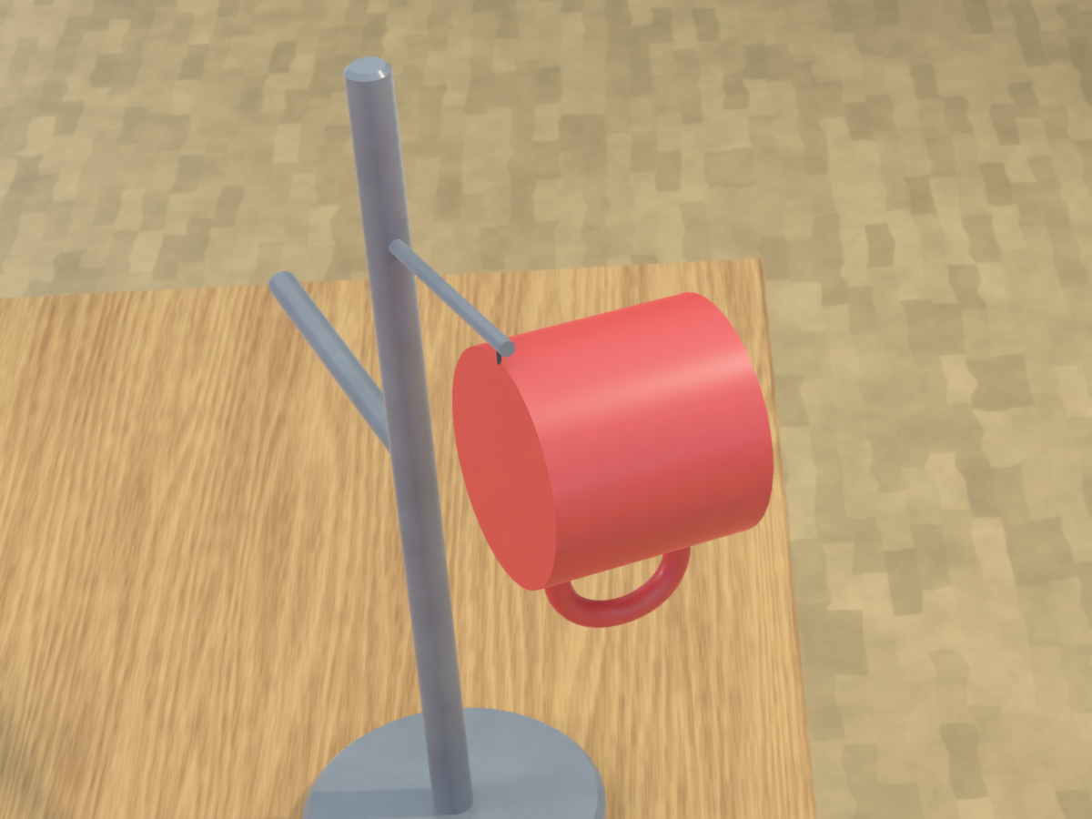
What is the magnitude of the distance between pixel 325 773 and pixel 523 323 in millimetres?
376

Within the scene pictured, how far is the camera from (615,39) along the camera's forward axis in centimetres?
340.7

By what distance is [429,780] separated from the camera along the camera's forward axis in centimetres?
118.0

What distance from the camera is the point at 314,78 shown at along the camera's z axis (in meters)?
3.38

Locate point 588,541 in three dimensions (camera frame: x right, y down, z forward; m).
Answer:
(0.014, 0.044, 0.942)

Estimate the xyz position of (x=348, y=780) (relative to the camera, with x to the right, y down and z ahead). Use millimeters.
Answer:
(-83, 155, 1183)

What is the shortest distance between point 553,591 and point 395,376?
0.10 m

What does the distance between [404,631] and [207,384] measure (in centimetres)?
24.3

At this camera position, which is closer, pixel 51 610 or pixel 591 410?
pixel 591 410

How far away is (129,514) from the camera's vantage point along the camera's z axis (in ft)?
4.52

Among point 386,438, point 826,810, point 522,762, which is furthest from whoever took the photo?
point 826,810

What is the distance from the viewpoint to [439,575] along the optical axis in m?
1.09

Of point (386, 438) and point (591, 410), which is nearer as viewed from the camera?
point (591, 410)

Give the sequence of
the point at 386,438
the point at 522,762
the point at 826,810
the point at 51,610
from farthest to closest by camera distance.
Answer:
the point at 826,810, the point at 51,610, the point at 522,762, the point at 386,438

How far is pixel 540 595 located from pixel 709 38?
7.102 ft

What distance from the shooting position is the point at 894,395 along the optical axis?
8.968ft

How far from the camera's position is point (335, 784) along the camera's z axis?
1182 mm

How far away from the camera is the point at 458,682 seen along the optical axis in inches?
44.44

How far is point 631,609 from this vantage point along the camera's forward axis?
101.9 cm

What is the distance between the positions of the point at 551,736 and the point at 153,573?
24.2cm

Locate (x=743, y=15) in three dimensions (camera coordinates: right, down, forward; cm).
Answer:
(23.9, -47.8, 343.6)

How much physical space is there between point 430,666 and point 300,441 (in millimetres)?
324

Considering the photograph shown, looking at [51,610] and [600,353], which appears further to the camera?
[51,610]
